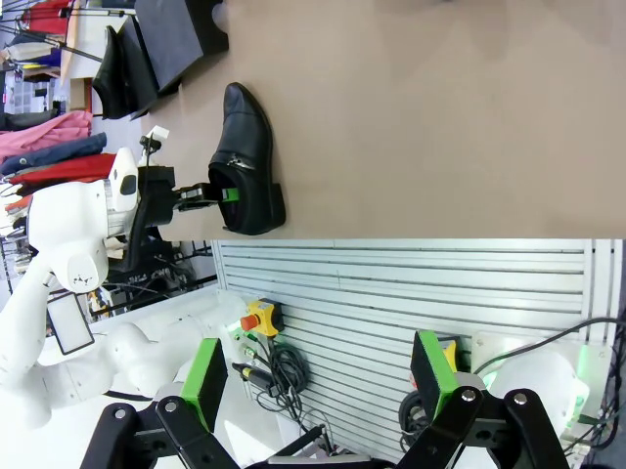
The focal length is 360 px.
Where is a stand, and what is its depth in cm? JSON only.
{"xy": [176, 38], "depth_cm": 59.4}
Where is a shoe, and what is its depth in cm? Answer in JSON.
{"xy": [245, 161], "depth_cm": 54.4}
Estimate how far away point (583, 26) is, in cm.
22.5
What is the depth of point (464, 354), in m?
0.558
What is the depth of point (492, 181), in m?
0.347
